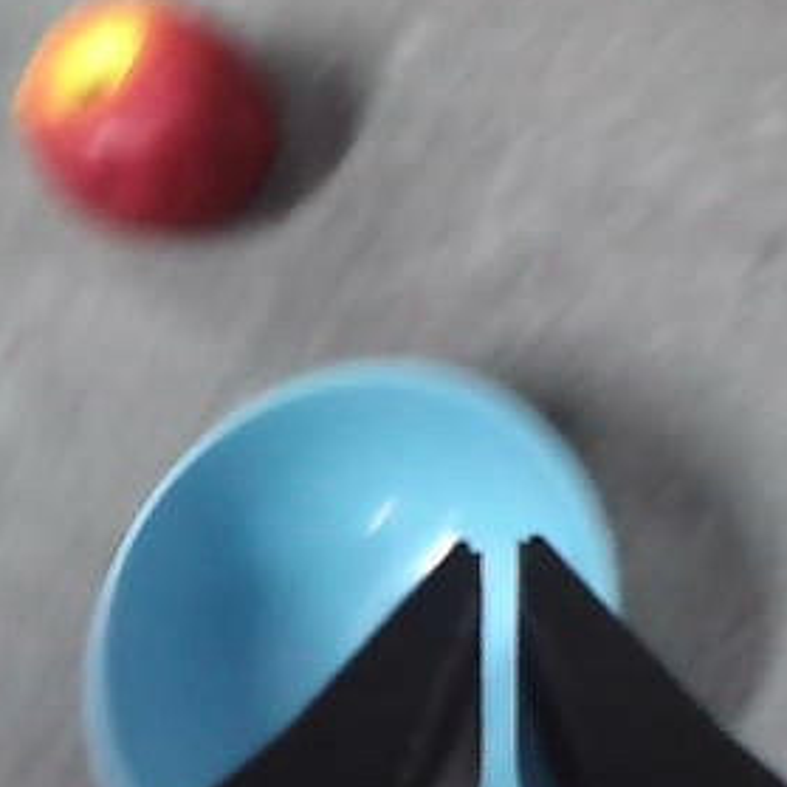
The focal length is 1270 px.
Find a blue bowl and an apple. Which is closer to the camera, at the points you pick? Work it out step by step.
Blue bowl: at (322, 500), depth ≈ 32.1 cm
Apple: at (142, 114), depth ≈ 35.9 cm
Depths: 32.1 < 35.9
Closer: blue bowl
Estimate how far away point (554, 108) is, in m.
0.39
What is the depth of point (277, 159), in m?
0.41
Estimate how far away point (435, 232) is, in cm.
38.0
